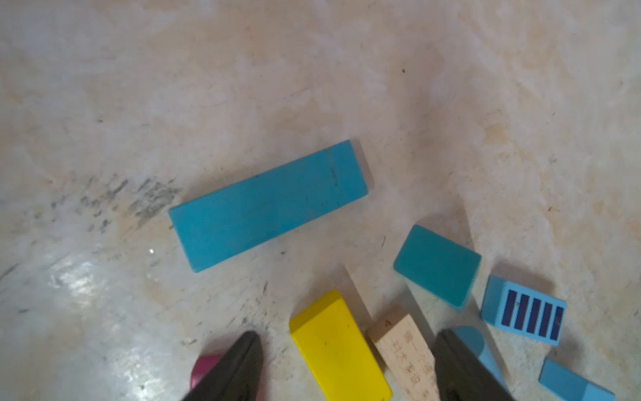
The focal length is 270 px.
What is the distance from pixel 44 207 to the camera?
127mm

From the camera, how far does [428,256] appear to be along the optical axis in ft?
0.50

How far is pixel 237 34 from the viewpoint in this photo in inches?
5.59

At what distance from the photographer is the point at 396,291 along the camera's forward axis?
160 millimetres

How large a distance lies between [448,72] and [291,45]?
10.1cm

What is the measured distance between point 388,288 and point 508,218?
10.1 cm

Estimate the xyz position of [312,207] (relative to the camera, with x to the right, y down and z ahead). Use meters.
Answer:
(-0.003, 0.003, 0.134)

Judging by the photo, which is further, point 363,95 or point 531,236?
point 531,236

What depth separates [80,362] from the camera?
130 millimetres

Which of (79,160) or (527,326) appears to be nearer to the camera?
(79,160)

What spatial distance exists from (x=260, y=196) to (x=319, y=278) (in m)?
0.05

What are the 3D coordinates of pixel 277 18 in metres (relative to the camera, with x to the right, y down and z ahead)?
(-0.023, -0.092, 0.146)

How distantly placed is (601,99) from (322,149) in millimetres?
239

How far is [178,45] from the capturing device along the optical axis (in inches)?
5.39

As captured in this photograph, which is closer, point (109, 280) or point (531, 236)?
point (109, 280)

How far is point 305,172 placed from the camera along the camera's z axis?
134 mm

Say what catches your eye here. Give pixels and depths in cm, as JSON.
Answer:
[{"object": "yellow brick", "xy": [338, 360], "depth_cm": 13.6}]

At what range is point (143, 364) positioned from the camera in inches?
5.28
